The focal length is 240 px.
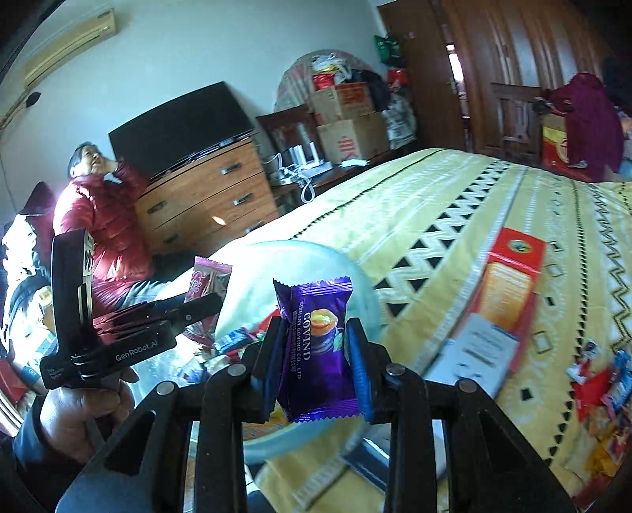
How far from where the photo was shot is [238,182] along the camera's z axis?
1.193 meters

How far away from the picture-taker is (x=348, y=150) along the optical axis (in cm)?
153.8

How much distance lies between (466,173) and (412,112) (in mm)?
1901

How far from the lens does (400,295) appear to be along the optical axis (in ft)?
1.354

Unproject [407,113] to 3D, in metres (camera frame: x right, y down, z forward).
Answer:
(0.931, -1.504, 1.989)

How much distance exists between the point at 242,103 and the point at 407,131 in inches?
54.17

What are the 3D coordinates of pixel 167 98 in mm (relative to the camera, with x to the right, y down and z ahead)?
(-958, -1062, 1082)

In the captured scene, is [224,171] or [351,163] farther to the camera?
[351,163]

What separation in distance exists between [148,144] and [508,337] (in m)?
1.603

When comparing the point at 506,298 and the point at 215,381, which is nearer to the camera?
the point at 215,381

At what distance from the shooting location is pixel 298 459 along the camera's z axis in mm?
217

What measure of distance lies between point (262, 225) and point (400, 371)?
52.53 inches

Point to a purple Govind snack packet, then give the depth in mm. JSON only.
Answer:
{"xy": [316, 347], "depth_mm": 113}

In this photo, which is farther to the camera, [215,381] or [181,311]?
[181,311]

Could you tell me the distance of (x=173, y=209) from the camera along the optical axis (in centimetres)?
103.6

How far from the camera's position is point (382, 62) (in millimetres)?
1860

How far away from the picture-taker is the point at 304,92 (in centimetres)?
155.3

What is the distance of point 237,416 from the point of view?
62 mm
